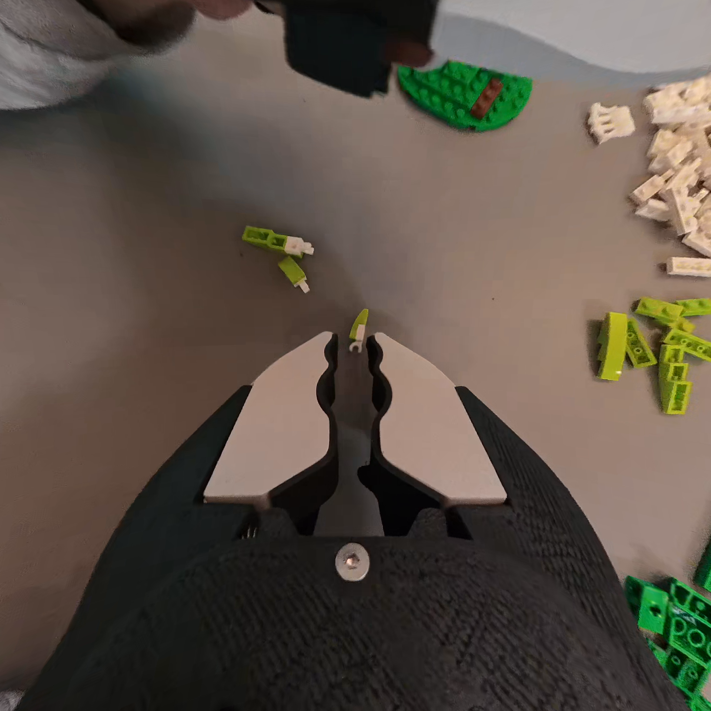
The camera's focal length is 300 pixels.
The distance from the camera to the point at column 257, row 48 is 18.2 cm.
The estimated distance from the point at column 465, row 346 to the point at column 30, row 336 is 22.6 cm.
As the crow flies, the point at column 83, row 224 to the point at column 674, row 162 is 32.0 cm.
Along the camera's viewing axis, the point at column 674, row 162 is 15.6 cm out.
